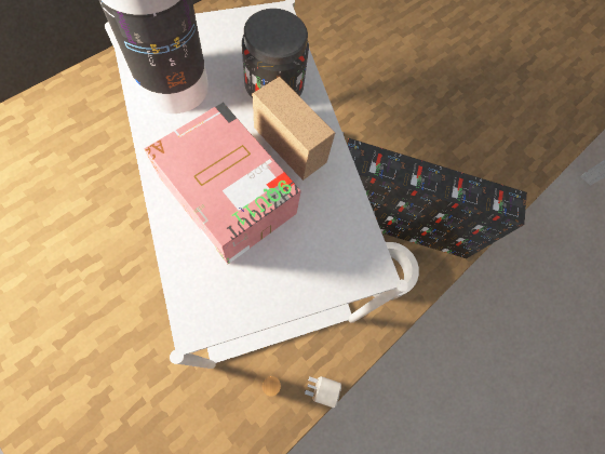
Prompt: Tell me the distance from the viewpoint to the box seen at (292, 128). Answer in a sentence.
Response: Seen from the camera, the box seen at (292, 128) lies at a depth of 45.3 cm.

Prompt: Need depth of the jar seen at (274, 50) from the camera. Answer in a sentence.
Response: Relative to the camera, the jar seen at (274, 50) sits at a depth of 45.8 cm.

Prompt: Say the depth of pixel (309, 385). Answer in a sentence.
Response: From where the picture was taken, pixel (309, 385) is about 67.9 cm away.

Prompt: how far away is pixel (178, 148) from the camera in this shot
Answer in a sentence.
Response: Pixel (178, 148) has a depth from the camera of 43.6 cm.

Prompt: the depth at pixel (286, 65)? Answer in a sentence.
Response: From the lens, pixel (286, 65) is about 47.3 cm away.

